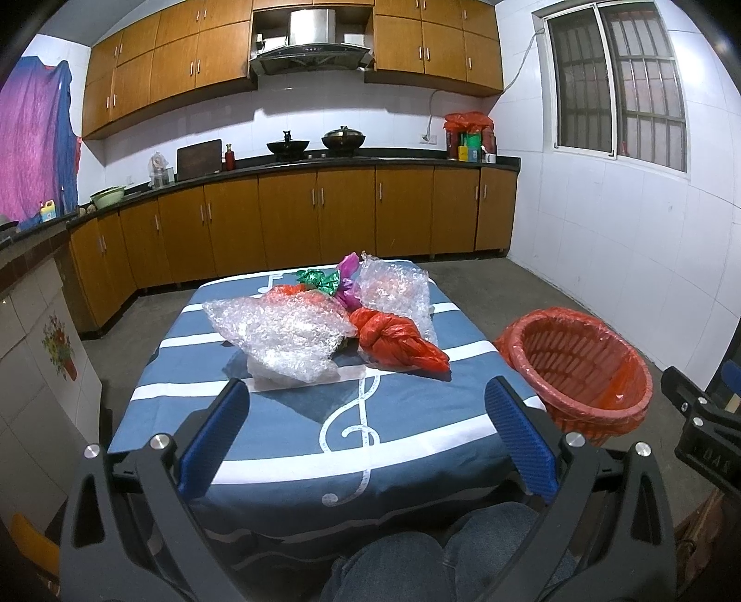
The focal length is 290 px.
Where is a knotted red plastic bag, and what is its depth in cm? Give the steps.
Location: (398, 342)
Opposite edges: (358, 334), (444, 353)
Size in pixels = √((444 − 358)² + (353 − 334)²) = 88 px
True size ≈ 11.4 cm
Depth = focal length × true size / size in pixels = 290 × 11.4 / 88 = 37.6 cm
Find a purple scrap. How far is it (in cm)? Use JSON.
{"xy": [348, 268], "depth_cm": 47.3}
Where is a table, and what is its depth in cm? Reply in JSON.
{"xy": [287, 435], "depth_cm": 27.3}
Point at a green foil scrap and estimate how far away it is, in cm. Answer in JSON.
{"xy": [320, 280], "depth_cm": 45.0}
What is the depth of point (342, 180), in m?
1.694
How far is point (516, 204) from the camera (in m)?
1.993
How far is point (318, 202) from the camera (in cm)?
172.6
